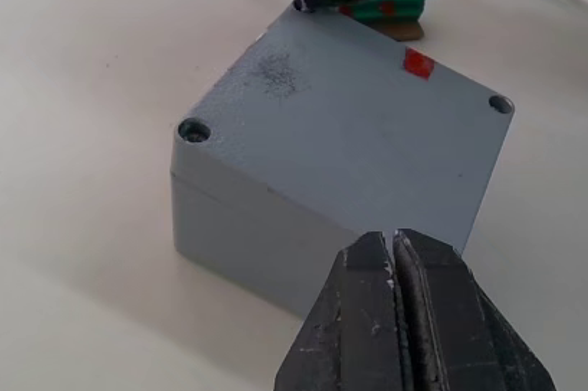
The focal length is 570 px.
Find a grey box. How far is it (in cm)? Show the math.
Location: (318, 144)
Endpoints: (198, 103), (466, 239)
Apparent span = √((466 − 198)² + (239 − 103)²) = 301 px
Actual span ≈ 7.4 cm
Distance = focal length × actual span ÷ apparent span = 570 × 7.4 ÷ 301 = 14.0 cm
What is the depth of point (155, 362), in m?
0.160
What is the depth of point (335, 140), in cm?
14.8
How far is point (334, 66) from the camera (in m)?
0.163
